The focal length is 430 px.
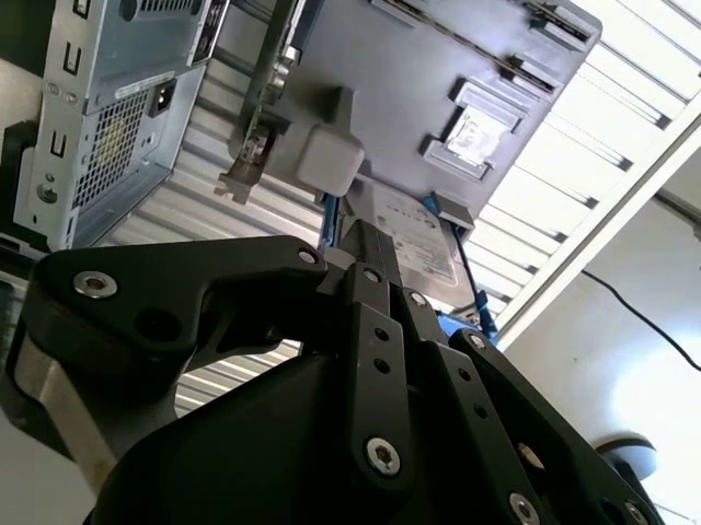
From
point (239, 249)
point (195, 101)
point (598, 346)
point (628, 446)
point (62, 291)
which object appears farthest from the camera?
point (628, 446)

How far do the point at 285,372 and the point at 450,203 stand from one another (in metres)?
0.306

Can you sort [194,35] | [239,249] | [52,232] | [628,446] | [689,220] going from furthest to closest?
[628,446] > [689,220] > [194,35] > [52,232] > [239,249]

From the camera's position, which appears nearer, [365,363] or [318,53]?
[365,363]

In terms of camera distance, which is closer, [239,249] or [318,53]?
[239,249]

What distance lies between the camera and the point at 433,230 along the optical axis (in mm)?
329

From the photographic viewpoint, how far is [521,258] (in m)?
0.410

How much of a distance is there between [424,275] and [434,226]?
7.7 centimetres

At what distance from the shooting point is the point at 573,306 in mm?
1459

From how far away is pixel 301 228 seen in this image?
396 millimetres

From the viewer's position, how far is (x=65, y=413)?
0.220 ft

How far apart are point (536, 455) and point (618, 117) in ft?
1.116

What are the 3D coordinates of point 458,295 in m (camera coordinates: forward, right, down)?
(0.266, 0.067, 0.021)

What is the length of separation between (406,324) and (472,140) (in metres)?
0.258

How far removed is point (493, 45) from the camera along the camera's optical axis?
0.307 m

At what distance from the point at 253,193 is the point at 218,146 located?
48mm

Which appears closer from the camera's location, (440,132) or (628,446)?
(440,132)

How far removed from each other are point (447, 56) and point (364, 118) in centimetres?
7.5

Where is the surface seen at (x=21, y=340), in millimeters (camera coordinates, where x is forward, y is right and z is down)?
(71, -54, 13)

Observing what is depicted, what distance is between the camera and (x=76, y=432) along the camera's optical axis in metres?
0.065

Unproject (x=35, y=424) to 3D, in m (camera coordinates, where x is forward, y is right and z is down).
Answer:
(0.075, -0.055, 0.029)

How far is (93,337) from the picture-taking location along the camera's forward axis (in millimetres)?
63

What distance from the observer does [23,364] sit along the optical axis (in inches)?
2.84
